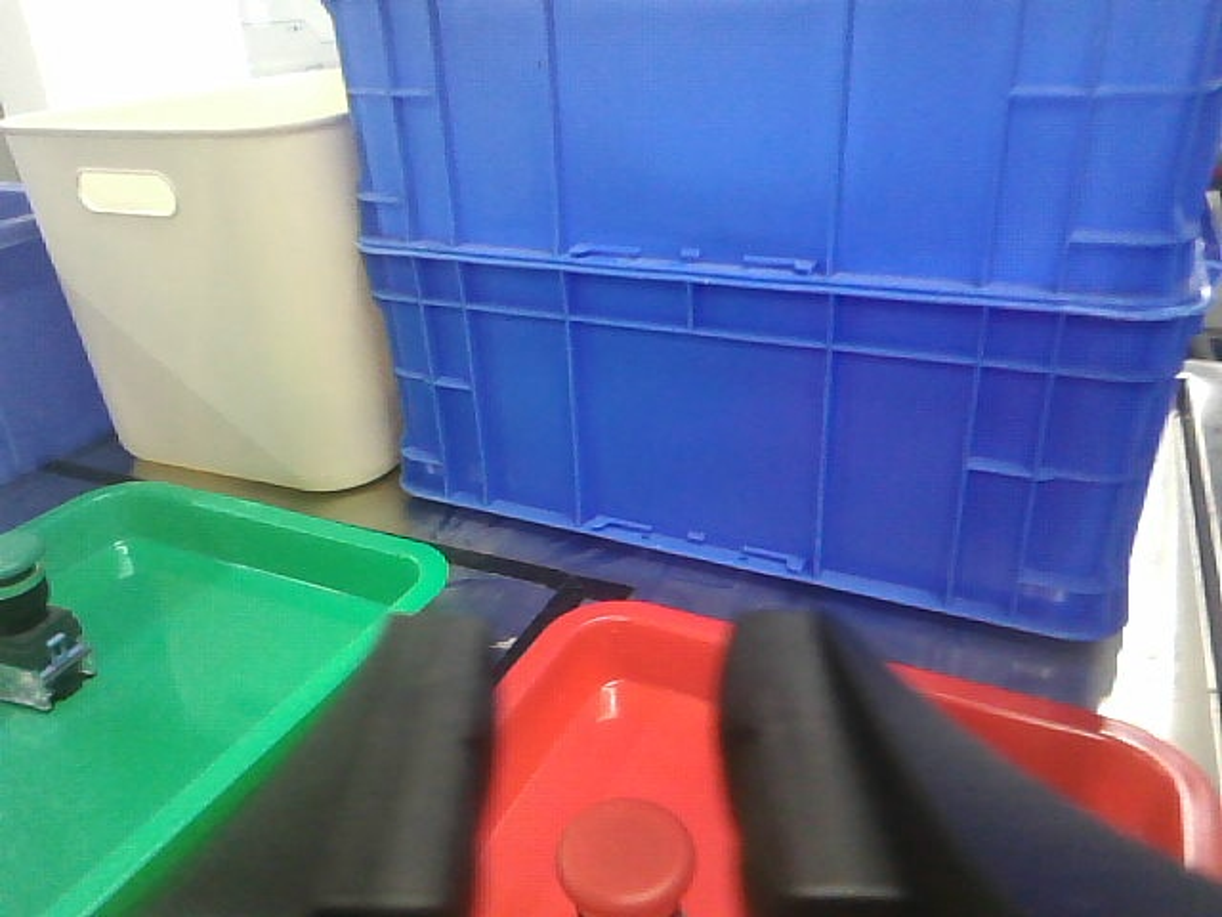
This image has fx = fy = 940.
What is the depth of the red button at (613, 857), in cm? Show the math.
Actual span ≈ 3.7 cm
Edges: (558, 857), (694, 857)
Apparent span = 694 − 558 = 136 px
Depth = focal length × actual span ÷ apparent span = 940 × 3.7 ÷ 136 = 25.6 cm
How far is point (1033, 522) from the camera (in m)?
0.427
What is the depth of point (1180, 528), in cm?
51.1
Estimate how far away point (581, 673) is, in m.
0.421
